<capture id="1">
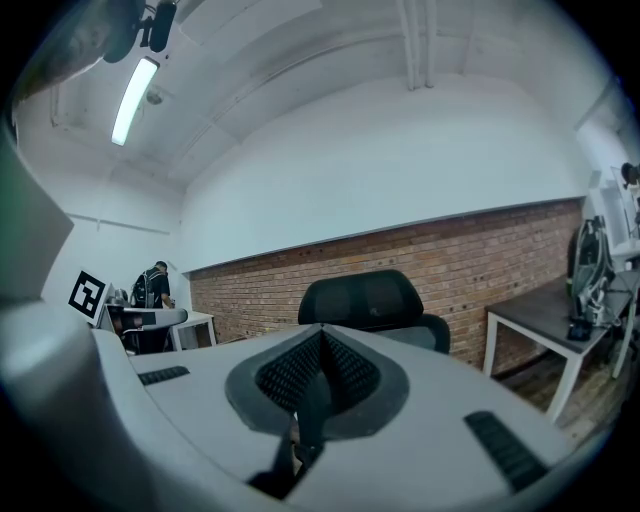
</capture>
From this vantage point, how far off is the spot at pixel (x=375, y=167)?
Estimated at 973 mm.

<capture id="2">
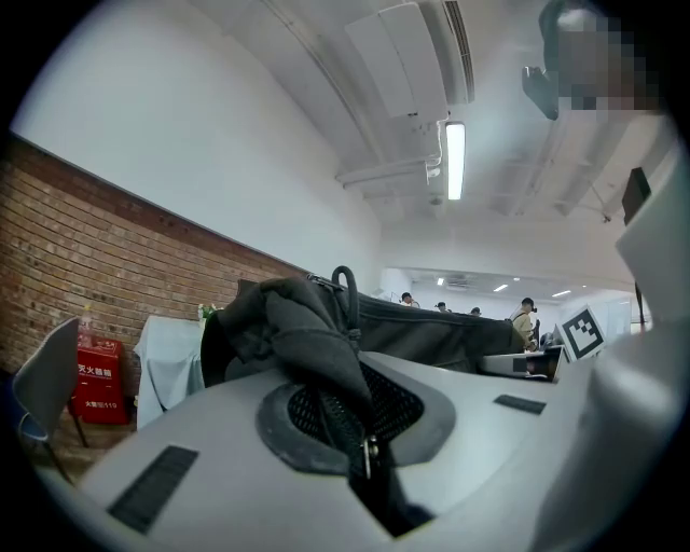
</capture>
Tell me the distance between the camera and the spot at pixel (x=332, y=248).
The depth is 2099 mm.

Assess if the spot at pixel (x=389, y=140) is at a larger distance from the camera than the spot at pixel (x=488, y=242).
no

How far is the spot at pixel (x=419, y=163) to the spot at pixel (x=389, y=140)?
I'd say 628 mm.

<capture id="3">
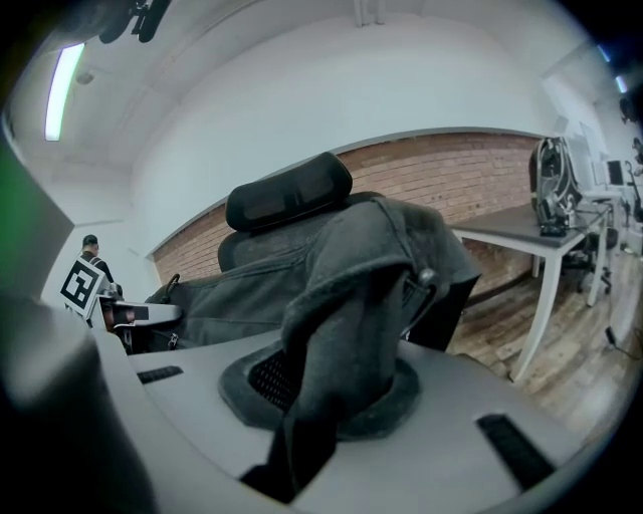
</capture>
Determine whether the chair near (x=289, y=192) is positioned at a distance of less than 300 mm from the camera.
no

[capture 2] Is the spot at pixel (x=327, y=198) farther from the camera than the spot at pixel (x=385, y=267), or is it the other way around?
That would be the spot at pixel (x=385, y=267).

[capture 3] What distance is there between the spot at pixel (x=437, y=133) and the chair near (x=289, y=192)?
1135 mm or so.

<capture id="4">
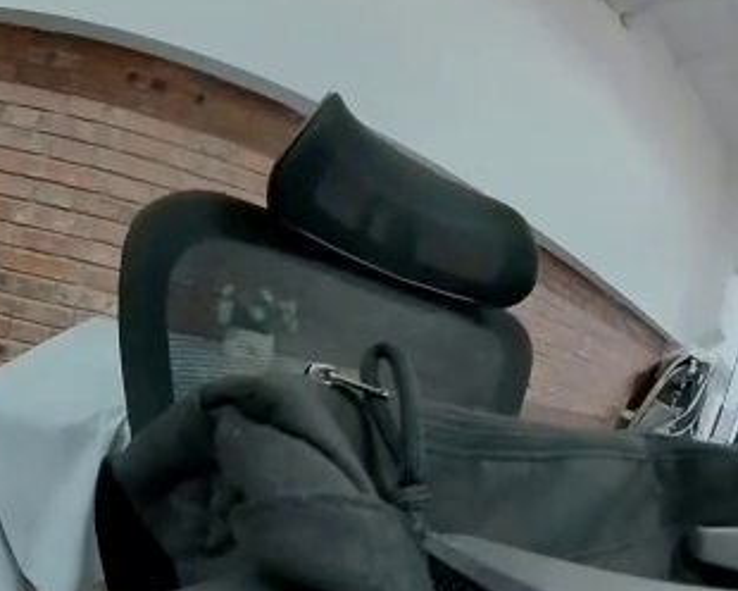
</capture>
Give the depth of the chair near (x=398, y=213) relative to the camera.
About 371 mm.

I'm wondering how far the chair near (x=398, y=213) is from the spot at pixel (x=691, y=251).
Estimated: 2570 mm.

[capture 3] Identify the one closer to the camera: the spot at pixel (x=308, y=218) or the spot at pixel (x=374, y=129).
Closer: the spot at pixel (x=308, y=218)

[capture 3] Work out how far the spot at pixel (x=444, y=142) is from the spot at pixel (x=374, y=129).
Roughly 555 mm.

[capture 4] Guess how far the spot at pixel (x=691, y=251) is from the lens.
I'd estimate 1876 mm.

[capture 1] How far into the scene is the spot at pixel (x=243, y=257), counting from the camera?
Around 1373 mm.

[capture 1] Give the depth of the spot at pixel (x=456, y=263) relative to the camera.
832 mm.

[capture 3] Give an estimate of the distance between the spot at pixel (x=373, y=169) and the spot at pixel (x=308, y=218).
My estimate is 807 mm.

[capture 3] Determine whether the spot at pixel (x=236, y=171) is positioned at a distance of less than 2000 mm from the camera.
yes

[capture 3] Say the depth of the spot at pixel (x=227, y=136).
923 mm, roughly.

